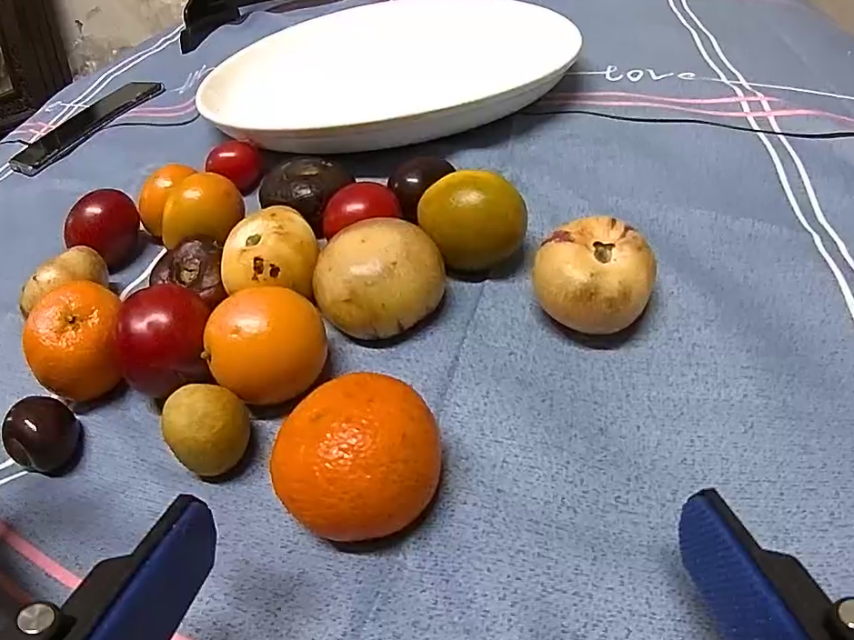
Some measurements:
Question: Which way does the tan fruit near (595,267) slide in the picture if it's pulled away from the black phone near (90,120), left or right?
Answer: right

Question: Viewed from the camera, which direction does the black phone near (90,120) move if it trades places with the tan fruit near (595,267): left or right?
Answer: right

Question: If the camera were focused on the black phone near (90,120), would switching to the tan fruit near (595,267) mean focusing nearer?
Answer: yes

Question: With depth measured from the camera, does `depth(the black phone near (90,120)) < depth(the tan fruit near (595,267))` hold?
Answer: no

